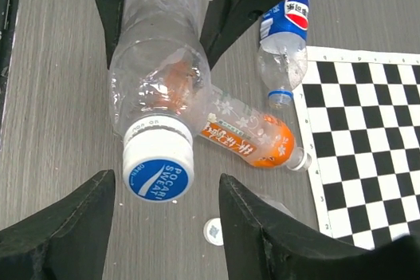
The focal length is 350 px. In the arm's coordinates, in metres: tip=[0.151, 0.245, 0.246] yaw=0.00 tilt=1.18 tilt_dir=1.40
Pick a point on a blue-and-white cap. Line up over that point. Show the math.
Blue-and-white cap: at (157, 169)
Going straight down, the gripper lands at: (164, 180)
Error right in the picture ≈ -0.007 m
Error up in the picture ≈ 0.002 m
Picture right, in the arm's axes = (cos(yaw), sin(yaw)) = (cos(0.00), sin(0.00)) = (1.000, 0.000)
Picture up, in the arm's axes = (-sin(yaw), cos(yaw)) = (0.000, 1.000)
Move = error right × picture right + error up × picture up = -0.007 × (1.000, 0.000) + 0.002 × (0.000, 1.000) = (-0.007, 0.002) m
Goal = tip + move = (0.151, 0.245) + (-0.007, 0.002) = (0.144, 0.247) m
Distance to move = √((-0.007)² + 0.002²) = 0.007 m
Lined up already (within 0.02 m)? 0.007 < 0.02, so yes
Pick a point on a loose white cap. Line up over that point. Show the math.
Loose white cap: at (213, 231)
Going straight down, the gripper lands at: (164, 180)
Error right in the picture ≈ 0.147 m
Error up in the picture ≈ -0.019 m
Picture right, in the arm's axes = (cos(yaw), sin(yaw)) = (cos(0.00), sin(0.00)) = (1.000, 0.000)
Picture up, in the arm's axes = (-sin(yaw), cos(yaw)) = (0.000, 1.000)
Move = error right × picture right + error up × picture up = 0.147 × (1.000, 0.000) + (-0.019) × (0.000, 1.000) = (0.147, -0.019) m
Goal = tip + move = (0.151, 0.245) + (0.147, -0.019) = (0.298, 0.226) m
Distance to move = √(0.147² + (-0.019)²) = 0.148 m
Lined up already (within 0.02 m)? 0.148 ≥ 0.02, so no
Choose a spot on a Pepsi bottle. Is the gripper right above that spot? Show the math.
Pepsi bottle: at (282, 36)
Going straight down, the gripper lands at: (164, 180)
Error right in the picture ≈ 0.226 m
Error up in the picture ≈ 0.222 m
Picture right, in the arm's axes = (cos(yaw), sin(yaw)) = (cos(0.00), sin(0.00)) = (1.000, 0.000)
Picture up, in the arm's axes = (-sin(yaw), cos(yaw)) = (0.000, 1.000)
Move = error right × picture right + error up × picture up = 0.226 × (1.000, 0.000) + 0.222 × (0.000, 1.000) = (0.226, 0.222) m
Goal = tip + move = (0.151, 0.245) + (0.226, 0.222) = (0.377, 0.467) m
Distance to move = √(0.226² + 0.222²) = 0.317 m
Lined up (within 0.02 m)? 0.317 ≥ 0.02, so no
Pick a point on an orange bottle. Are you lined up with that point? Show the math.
Orange bottle: at (246, 136)
Going straight down, the gripper lands at: (164, 180)
Error right in the picture ≈ 0.162 m
Error up in the picture ≈ 0.082 m
Picture right, in the arm's axes = (cos(yaw), sin(yaw)) = (cos(0.00), sin(0.00)) = (1.000, 0.000)
Picture up, in the arm's axes = (-sin(yaw), cos(yaw)) = (0.000, 1.000)
Move = error right × picture right + error up × picture up = 0.162 × (1.000, 0.000) + 0.082 × (0.000, 1.000) = (0.162, 0.082) m
Goal = tip + move = (0.151, 0.245) + (0.162, 0.082) = (0.313, 0.327) m
Distance to move = √(0.162² + 0.082²) = 0.182 m
Lined up (within 0.02 m)? 0.182 ≥ 0.02, so no
